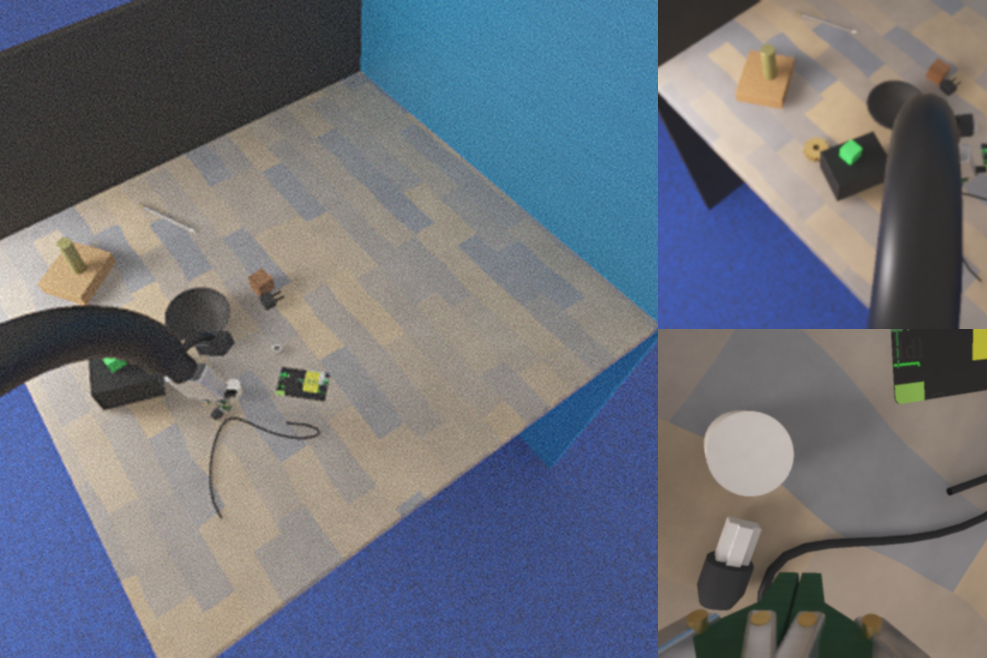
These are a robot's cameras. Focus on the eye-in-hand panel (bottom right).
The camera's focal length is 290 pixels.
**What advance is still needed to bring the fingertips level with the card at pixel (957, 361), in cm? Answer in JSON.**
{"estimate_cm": 6.9}

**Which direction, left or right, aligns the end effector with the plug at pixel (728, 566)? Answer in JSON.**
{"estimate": "left"}

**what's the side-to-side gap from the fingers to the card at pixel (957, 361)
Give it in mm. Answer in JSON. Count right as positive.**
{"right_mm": 66}

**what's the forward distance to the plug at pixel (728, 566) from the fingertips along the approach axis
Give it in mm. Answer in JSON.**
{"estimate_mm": 9}

